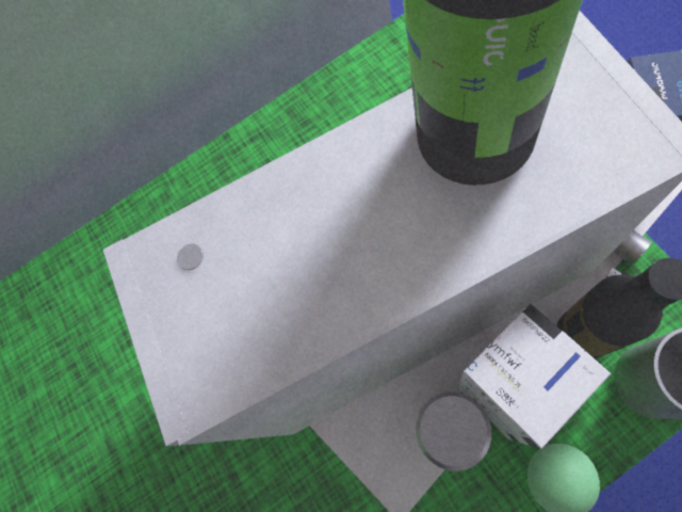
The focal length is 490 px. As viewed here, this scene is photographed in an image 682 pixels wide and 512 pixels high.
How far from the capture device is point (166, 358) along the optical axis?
35.1 centimetres

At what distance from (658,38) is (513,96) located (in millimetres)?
1749

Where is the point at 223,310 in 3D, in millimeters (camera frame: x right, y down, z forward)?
(-83, 39, 354)

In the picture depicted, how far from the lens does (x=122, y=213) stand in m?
0.71

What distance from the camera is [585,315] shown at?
1.402 ft

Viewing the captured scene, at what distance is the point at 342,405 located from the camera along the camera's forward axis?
55.4 cm

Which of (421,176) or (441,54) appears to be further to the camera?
(421,176)

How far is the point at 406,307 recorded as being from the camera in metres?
0.33

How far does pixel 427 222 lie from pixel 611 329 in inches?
7.64

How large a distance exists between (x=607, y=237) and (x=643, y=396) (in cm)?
17.1

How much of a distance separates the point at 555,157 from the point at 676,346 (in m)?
0.29

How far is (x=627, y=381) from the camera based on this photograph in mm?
480

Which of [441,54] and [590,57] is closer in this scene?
[441,54]

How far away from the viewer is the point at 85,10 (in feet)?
1.94

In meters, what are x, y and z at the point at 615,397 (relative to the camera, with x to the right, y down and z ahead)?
(0.298, 0.153, 0.511)

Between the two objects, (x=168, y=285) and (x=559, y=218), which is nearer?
(x=559, y=218)

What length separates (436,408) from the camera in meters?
0.43
